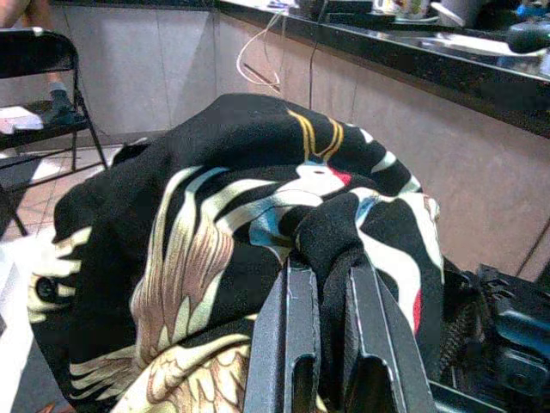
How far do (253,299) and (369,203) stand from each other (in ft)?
0.153

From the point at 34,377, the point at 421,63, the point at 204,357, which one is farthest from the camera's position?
the point at 34,377

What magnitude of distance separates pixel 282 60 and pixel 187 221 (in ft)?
3.805

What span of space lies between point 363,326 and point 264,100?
8.7 cm

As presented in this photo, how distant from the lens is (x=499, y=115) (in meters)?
0.508

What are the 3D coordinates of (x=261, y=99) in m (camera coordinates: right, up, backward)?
(-0.006, 0.039, -0.128)

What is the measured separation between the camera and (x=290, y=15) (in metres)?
1.002

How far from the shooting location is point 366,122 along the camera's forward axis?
2.652 ft

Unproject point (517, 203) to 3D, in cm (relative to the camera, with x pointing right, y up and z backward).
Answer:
(34.1, 0.4, -50.1)

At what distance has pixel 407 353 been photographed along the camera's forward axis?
0.223 feet

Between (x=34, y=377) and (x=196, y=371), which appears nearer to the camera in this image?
(x=196, y=371)

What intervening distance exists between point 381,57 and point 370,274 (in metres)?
0.736

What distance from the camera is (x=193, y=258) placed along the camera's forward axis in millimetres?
107

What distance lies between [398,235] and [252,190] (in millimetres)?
48

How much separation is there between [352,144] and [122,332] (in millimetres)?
116

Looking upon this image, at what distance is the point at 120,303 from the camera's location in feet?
0.446

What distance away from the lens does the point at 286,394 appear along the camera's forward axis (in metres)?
0.062

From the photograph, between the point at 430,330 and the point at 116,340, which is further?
the point at 116,340

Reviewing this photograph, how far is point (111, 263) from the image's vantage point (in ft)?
0.426

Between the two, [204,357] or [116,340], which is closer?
[204,357]

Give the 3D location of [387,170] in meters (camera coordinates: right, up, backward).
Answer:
(0.040, 0.013, -0.131)

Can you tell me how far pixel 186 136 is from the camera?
4.69 inches

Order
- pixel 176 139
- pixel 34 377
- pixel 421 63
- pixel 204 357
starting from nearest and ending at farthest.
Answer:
pixel 204 357 < pixel 176 139 < pixel 421 63 < pixel 34 377
